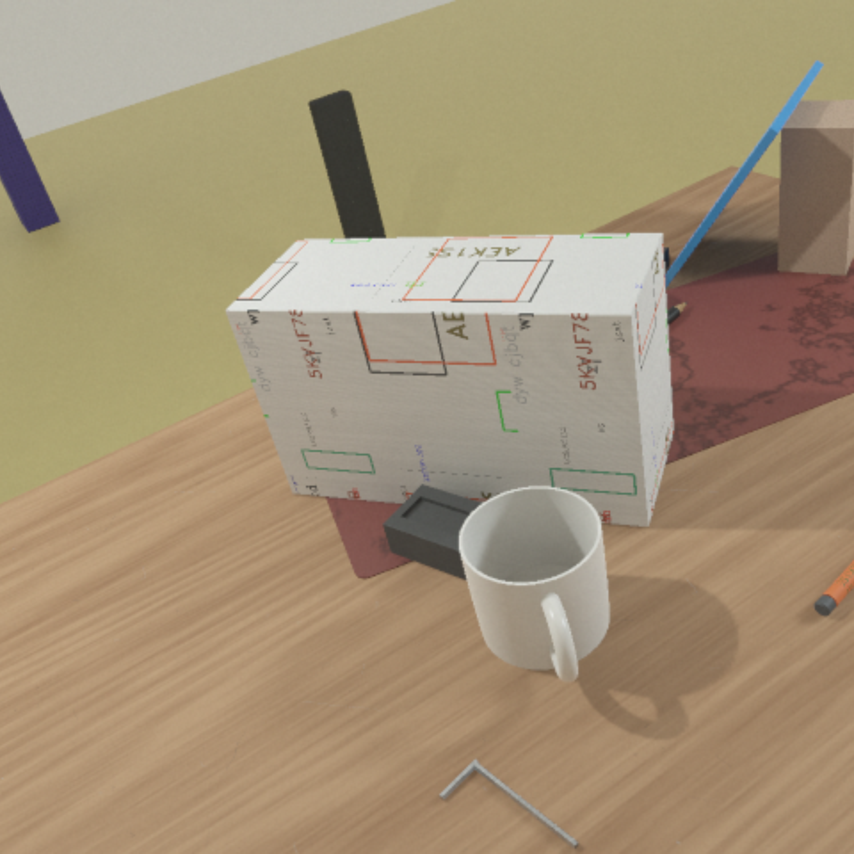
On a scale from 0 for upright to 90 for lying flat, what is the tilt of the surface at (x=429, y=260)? ~90 deg
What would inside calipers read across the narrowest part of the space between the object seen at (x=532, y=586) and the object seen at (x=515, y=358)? ~4.4 cm
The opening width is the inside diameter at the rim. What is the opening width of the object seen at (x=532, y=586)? ~7.4 cm
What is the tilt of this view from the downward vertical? ~56 deg
